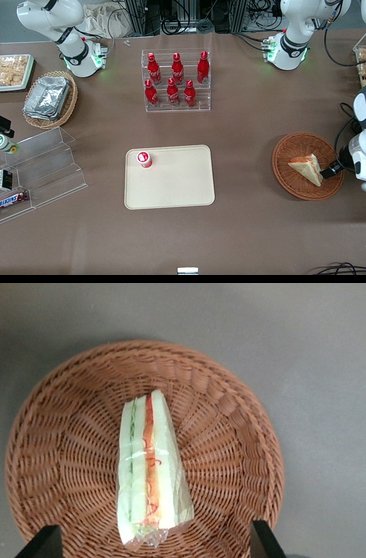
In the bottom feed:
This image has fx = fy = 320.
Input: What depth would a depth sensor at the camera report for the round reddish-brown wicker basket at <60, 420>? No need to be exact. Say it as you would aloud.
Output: thirty-seven centimetres
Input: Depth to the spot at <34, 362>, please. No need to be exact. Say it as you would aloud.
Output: thirty-nine centimetres
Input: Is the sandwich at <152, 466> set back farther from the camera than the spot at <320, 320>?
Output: nope
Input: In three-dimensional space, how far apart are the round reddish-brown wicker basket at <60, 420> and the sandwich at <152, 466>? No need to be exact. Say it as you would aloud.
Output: fourteen centimetres
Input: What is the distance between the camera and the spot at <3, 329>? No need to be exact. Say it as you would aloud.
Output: thirty-eight centimetres
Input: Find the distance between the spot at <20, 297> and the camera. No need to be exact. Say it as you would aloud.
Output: thirty-eight centimetres
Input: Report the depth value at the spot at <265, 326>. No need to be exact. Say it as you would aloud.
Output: thirty-six centimetres
